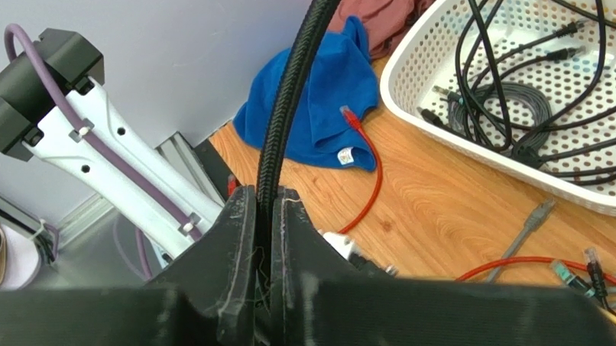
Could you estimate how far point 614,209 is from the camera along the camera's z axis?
50.0 centimetres

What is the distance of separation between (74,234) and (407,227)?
571 mm

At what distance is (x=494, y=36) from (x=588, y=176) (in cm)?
24.2

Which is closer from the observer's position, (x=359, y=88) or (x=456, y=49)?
(x=456, y=49)

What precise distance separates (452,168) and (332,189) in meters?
0.161

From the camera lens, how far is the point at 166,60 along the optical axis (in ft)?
2.599

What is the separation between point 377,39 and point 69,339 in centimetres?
79.2

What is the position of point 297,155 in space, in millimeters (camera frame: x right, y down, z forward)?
(-17, -27, 745)

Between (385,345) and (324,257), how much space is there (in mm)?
60

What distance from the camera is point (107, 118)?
311 mm

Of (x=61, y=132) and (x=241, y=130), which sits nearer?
(x=61, y=132)

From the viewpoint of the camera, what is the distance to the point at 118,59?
2.455ft

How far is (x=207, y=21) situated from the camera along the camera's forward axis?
0.789 metres

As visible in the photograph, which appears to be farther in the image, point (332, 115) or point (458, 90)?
point (332, 115)

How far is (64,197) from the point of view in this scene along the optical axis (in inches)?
32.70

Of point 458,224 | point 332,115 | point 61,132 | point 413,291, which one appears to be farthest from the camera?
point 332,115

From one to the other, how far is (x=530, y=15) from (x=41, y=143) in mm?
622

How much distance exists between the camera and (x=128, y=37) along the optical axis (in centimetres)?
73.6

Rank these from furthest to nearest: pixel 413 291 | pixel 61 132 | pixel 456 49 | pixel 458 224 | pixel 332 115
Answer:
1. pixel 332 115
2. pixel 456 49
3. pixel 458 224
4. pixel 61 132
5. pixel 413 291

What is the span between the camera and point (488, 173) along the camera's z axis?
0.629 meters

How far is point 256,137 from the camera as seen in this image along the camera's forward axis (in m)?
0.790

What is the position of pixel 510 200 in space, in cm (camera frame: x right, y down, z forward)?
(23.5, 3.1, 60.0)

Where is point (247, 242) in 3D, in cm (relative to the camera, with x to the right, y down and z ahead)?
(-1.2, 1.4, 10.0)
